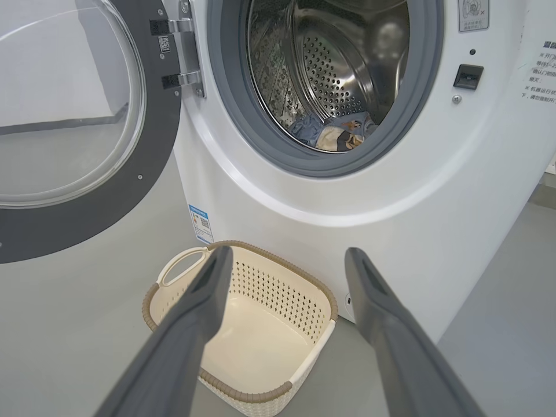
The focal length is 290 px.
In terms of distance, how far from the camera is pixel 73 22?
1.105ft

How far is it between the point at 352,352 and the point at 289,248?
217 mm

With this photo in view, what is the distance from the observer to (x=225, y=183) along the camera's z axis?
21.65 inches

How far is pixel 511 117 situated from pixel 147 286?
0.693 meters

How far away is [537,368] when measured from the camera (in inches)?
18.65

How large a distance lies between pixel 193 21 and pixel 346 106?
1.299ft

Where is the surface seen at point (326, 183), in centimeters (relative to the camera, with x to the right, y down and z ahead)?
(7.4, -3.8, 43.7)

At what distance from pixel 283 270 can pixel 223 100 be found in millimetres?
312

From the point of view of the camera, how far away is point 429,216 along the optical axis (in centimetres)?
34.6

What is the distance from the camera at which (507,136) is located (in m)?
0.263

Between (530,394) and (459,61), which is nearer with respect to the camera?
(459,61)

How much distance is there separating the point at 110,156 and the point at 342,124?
42.6cm

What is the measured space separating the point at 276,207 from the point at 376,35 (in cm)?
44.7

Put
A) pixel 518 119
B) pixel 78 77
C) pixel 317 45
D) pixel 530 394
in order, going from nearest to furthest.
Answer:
1. pixel 518 119
2. pixel 78 77
3. pixel 530 394
4. pixel 317 45

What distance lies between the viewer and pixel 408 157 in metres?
0.346

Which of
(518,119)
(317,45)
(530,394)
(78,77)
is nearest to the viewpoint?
(518,119)

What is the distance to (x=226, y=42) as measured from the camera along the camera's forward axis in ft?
1.412

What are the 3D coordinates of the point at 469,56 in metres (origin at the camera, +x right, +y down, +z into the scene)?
(0.183, -0.145, 0.264)

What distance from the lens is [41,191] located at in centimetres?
39.3

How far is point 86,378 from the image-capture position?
0.481 metres

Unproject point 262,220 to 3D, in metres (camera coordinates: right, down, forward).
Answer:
(-0.029, 0.023, 0.538)

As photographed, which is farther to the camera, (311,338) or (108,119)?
(311,338)

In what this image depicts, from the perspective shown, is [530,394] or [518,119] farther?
[530,394]
